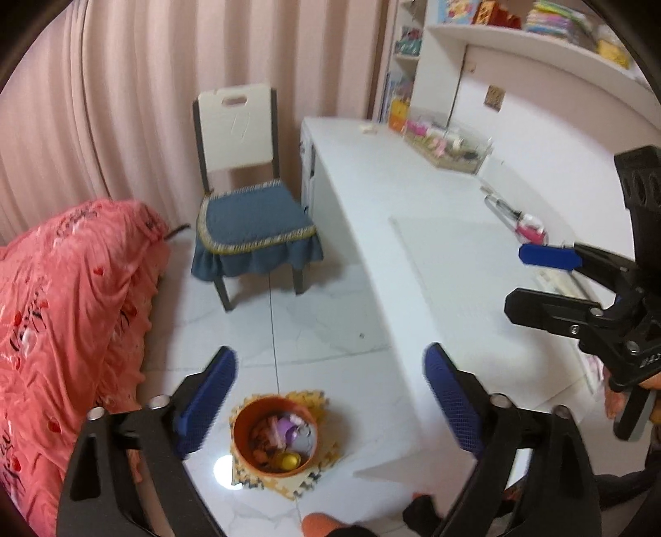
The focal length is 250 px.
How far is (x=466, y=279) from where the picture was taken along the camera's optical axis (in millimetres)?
390

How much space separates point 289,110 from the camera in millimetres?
1040

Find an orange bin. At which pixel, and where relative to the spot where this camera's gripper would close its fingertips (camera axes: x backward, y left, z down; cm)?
(274, 439), offset (-54.6, 16.8, 45.2)

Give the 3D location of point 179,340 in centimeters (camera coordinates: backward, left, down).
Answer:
(-99.8, 67.5, 25.6)

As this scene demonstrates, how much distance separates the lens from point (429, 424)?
0.24 metres

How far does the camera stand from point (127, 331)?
29.00 inches

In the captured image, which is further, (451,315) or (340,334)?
(340,334)

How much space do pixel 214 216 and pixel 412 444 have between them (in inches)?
46.50

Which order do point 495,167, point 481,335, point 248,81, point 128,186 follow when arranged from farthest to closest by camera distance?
point 128,186 → point 248,81 → point 495,167 → point 481,335

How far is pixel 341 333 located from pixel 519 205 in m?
0.87

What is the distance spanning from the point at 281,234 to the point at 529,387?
84.6 centimetres

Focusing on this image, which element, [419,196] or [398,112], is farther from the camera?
[398,112]

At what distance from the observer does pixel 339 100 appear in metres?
1.04

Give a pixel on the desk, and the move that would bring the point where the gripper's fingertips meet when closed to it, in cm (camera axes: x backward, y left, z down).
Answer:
(434, 231), offset (-33.9, -21.2, -14.0)

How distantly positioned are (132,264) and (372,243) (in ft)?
3.02

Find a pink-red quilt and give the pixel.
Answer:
(62, 313)

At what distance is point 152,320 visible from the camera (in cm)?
103.6

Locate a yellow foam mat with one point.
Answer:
(285, 481)

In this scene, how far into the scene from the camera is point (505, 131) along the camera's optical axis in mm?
578

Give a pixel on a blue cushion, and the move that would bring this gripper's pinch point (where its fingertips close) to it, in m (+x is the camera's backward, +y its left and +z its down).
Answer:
(247, 223), offset (-0.775, 0.303, -0.263)

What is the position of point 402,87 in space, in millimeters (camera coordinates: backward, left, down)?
(-878, -344, -908)

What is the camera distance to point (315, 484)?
2.244 feet
